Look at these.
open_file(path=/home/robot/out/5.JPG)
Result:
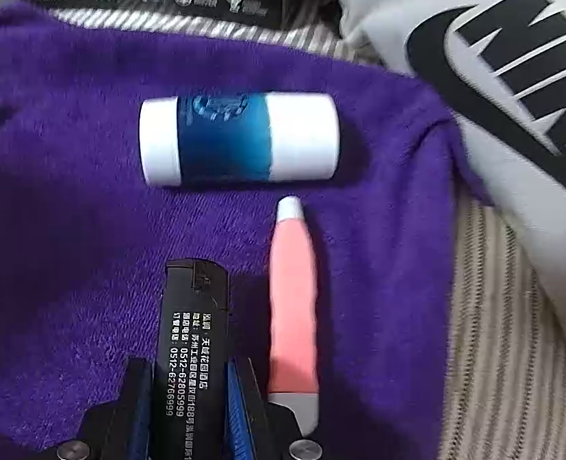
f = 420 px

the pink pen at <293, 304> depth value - 14 centimeters
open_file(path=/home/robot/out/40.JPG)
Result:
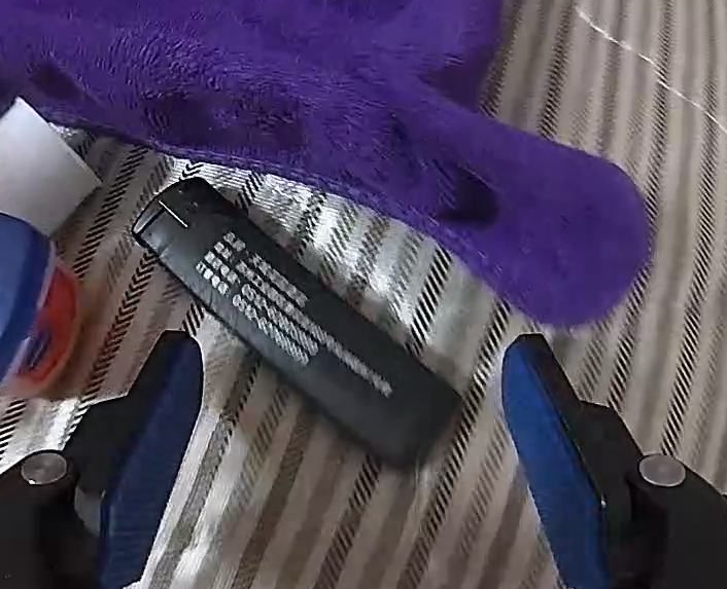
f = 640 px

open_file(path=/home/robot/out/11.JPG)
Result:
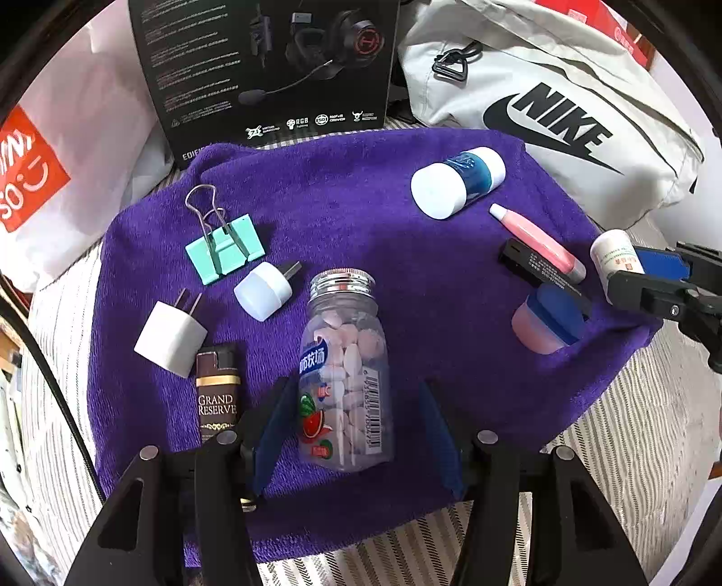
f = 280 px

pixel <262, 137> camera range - 21 centimeters
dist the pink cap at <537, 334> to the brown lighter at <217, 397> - 16 centimeters
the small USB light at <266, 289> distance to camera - 12 centimeters
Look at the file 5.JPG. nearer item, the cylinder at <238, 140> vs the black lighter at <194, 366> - The black lighter
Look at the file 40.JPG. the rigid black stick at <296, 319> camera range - 13 centimeters
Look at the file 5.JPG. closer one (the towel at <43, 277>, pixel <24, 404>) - Pixel <24, 404>
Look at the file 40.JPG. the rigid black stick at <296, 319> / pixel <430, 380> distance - 3 centimeters
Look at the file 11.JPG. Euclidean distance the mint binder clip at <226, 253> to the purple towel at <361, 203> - 9 centimeters
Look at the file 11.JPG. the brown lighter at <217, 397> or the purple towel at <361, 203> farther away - The purple towel
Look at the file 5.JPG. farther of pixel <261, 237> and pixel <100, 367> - Pixel <261, 237>
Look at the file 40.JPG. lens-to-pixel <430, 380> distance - 13 centimeters
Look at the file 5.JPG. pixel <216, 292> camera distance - 12 centimeters
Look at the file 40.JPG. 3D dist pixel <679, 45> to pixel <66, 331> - 18 centimeters
